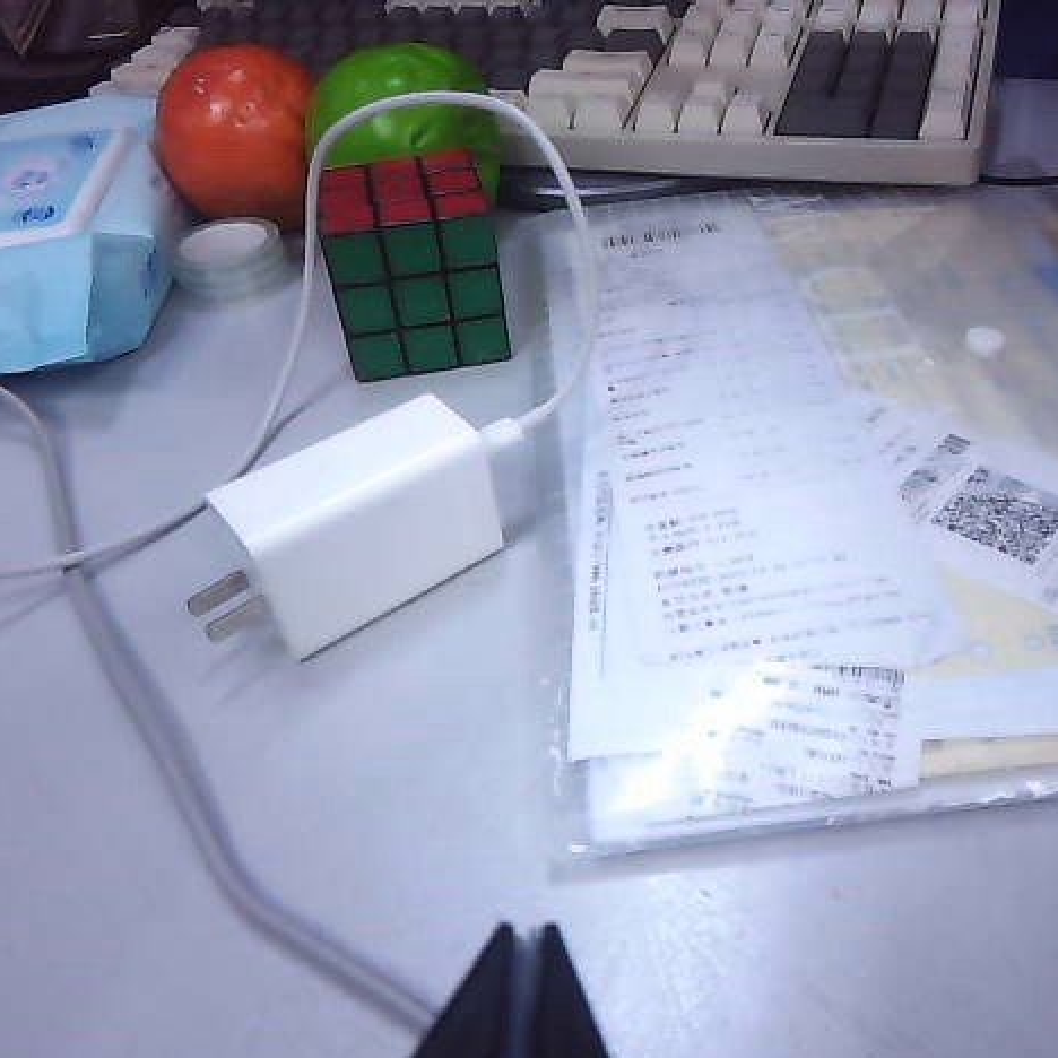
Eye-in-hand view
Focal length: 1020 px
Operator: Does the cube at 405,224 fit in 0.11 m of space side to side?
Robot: yes
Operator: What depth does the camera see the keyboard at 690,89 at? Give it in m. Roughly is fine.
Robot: approximately 0.46 m
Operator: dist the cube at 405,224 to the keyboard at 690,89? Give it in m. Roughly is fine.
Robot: approximately 0.19 m
